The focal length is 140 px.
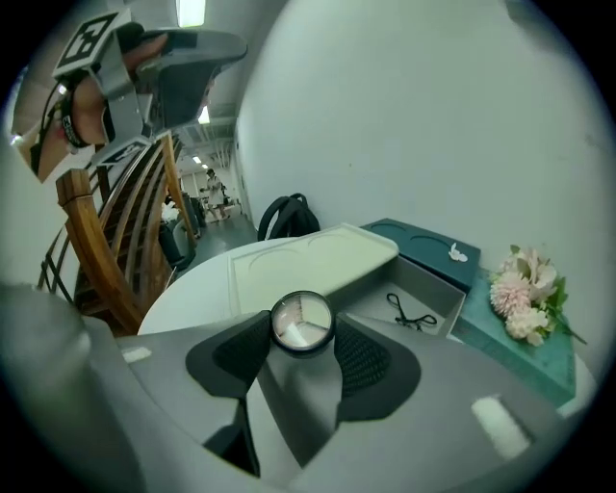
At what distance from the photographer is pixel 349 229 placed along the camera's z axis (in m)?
0.290

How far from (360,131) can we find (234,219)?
3.725 metres

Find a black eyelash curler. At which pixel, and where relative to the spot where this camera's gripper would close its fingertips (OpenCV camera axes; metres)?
(410,323), offset (0.145, 0.053, 0.047)

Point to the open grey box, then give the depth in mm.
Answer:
(427, 282), 169 mm

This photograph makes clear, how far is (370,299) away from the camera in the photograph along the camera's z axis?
20.3 cm

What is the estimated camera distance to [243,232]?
2616 millimetres

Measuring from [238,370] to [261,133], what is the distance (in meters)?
1.498

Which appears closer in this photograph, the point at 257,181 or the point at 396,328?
the point at 396,328

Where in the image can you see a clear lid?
(300, 319)

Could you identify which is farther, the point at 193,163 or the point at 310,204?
the point at 193,163

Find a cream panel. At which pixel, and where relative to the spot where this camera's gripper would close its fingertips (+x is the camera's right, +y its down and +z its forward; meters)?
(309, 257), offset (0.012, -0.031, 0.113)

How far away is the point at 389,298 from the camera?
0.656 ft

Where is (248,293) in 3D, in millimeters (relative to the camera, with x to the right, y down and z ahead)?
(-67, 60, 161)

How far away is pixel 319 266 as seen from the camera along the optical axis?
0.647 feet

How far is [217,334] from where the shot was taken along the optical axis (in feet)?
0.184

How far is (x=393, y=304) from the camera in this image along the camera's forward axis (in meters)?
0.188

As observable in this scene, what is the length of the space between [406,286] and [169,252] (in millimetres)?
2319

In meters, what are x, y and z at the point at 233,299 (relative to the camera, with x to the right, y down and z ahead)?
(-0.083, 0.065, 0.150)

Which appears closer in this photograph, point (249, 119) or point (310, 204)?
point (310, 204)

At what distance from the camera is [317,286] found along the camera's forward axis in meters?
0.164
